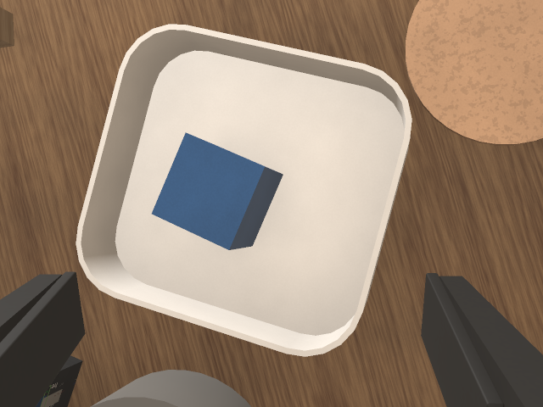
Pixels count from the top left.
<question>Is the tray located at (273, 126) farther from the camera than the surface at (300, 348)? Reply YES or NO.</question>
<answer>YES</answer>
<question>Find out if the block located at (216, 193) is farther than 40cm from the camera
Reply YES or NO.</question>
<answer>NO</answer>
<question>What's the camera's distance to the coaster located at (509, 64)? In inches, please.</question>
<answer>10.6in</answer>
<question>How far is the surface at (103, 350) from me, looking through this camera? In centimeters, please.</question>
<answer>31.7cm</answer>
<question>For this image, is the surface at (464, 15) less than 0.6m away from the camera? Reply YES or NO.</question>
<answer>YES</answer>
